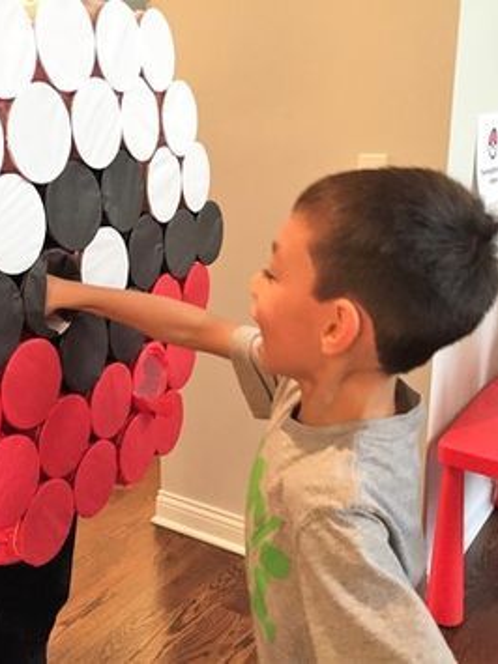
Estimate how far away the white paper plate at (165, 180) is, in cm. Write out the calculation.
Edges: (164, 146), (164, 223)
Actual size ~ 9.2 cm
Size in the image = 223 - 146 = 77 px
Focal length ~ 800 px
Depth = focal length * actual size / size in the image = 800 * 9.2 / 77 = 95.6 cm
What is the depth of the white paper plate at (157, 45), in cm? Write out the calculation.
Edges: (154, 8), (160, 92)
Actual size ~ 9.8 cm
Size in the image = sqrt((160 - 154)**2 + (92 - 8)**2) = 84 px
Depth = focal length * actual size / size in the image = 800 * 9.8 / 84 = 93.3 cm
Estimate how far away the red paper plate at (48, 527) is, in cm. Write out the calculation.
Edges: (68, 483), (25, 563)
Actual size ~ 9.7 cm
Size in the image = sqrt((68 - 25)**2 + (563 - 483)**2) = 91 px
Depth = focal length * actual size / size in the image = 800 * 9.7 / 91 = 85.3 cm
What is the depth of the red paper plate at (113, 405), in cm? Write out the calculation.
Edges: (111, 364), (111, 438)
Actual size ~ 8.7 cm
Size in the image = 438 - 364 = 74 px
Depth = focal length * actual size / size in the image = 800 * 8.7 / 74 = 94.1 cm
